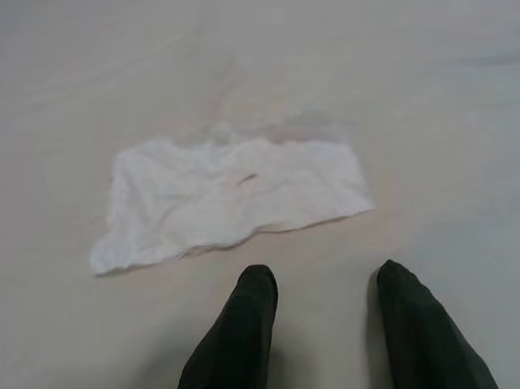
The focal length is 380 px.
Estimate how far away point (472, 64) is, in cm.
15.2
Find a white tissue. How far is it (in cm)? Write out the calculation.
Position in the image: (226, 199)
Endpoints: (106, 213), (355, 155)
Size in pixels = √((355 − 106)² + (213 − 155)²) = 256 px
Physical size ≈ 8.2 cm
Depth = focal length × physical size ÷ size in pixels = 380 × 8.2 ÷ 256 = 12.2 cm
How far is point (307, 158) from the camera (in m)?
0.128
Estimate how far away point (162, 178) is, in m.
0.127
